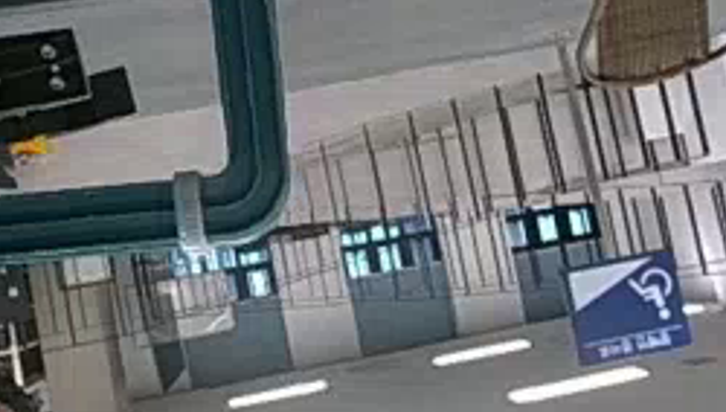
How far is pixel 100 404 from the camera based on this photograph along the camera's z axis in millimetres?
5923

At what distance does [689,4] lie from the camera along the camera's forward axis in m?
1.991

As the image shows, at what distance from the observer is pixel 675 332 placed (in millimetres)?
3872

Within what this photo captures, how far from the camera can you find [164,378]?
23.025ft

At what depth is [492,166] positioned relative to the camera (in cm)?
508.3

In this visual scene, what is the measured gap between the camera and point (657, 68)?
200.1 cm

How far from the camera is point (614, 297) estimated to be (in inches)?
148.29

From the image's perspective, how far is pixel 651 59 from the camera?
1.989m

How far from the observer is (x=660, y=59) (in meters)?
1.995
